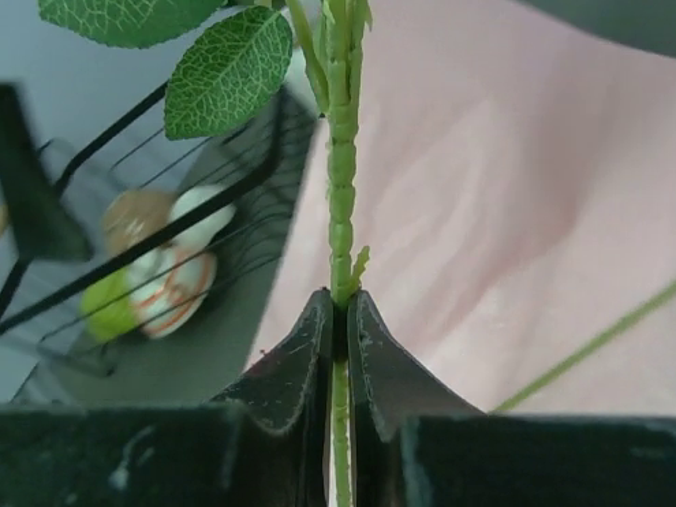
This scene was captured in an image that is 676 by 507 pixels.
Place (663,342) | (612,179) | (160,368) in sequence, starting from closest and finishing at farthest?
(663,342) < (612,179) < (160,368)

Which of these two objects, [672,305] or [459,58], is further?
[459,58]

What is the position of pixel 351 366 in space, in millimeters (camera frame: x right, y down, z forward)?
(2, 19, 93)

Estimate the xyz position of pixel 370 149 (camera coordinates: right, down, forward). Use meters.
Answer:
(0.024, -0.076, 0.386)

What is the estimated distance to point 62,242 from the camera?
0.927 ft

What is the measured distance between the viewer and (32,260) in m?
0.304

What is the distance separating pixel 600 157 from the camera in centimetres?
40.8

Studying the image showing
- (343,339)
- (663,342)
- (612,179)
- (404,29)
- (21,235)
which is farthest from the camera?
(612,179)

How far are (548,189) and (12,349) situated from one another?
2.534 feet

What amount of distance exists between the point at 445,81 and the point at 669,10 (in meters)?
0.254

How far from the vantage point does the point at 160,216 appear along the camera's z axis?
0.729 metres

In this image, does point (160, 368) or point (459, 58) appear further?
point (160, 368)

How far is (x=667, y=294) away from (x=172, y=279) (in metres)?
0.471

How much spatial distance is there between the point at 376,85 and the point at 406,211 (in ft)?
0.308

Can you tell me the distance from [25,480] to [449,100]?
0.385 metres

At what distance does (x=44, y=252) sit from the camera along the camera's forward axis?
0.967ft

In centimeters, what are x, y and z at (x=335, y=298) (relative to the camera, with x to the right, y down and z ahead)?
(-0.1, 1.1, 13.4)

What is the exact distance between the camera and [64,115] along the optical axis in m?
0.775

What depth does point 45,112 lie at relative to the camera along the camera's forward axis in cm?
75.9

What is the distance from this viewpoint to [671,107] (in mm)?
400

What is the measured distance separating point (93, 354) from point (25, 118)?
49.2cm

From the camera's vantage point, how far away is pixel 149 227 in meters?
0.724

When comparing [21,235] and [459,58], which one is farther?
[459,58]
